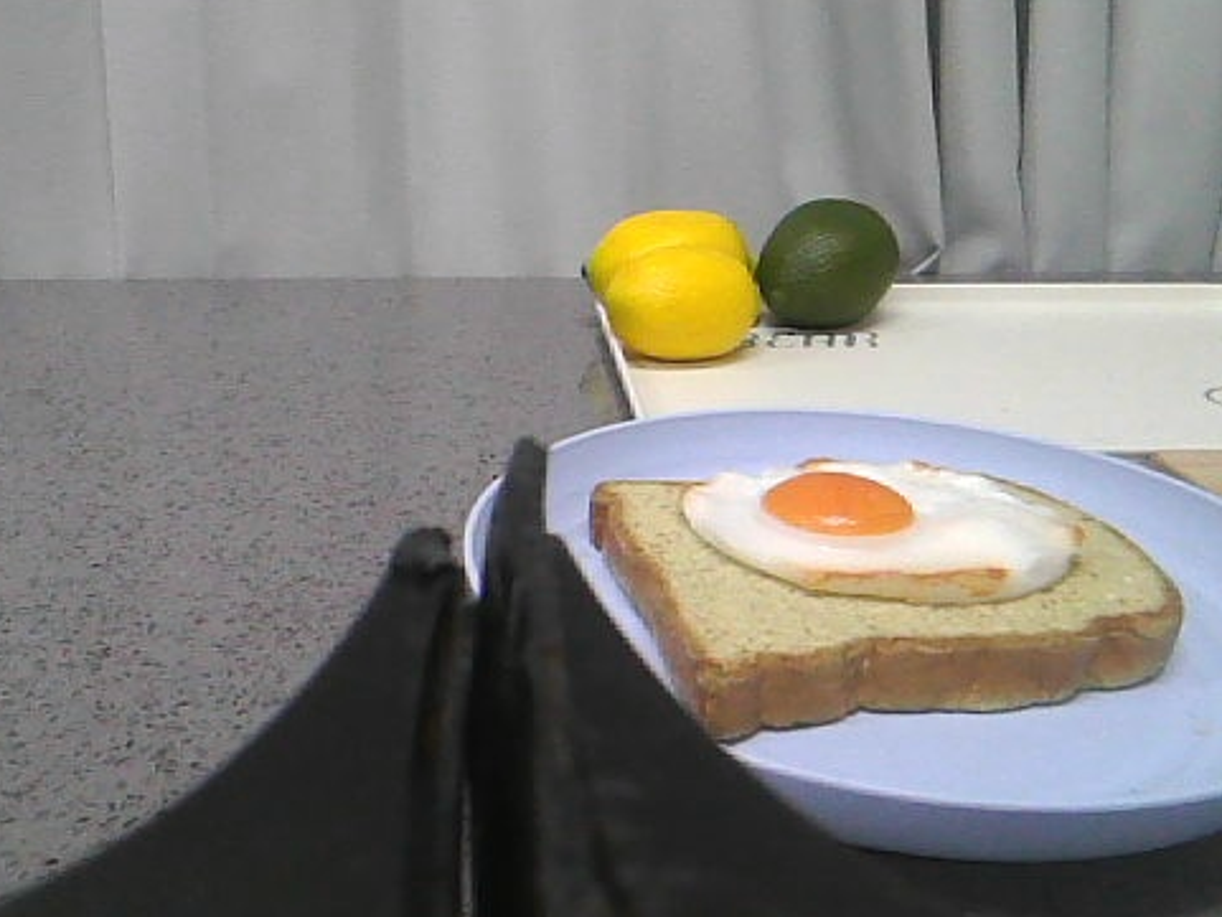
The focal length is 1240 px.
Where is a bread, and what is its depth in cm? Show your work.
Location: (765, 654)
Edges: (637, 605), (1172, 643)
Apparent span = sqrt((1172 - 637)**2 + (643 - 605)**2) = 536 px
True span ~ 13.3 cm
Depth = focal length * true span / apparent span = 1240 * 13.3 / 536 = 30.8 cm
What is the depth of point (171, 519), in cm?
43.3
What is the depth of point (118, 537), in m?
0.419
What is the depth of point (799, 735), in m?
0.297
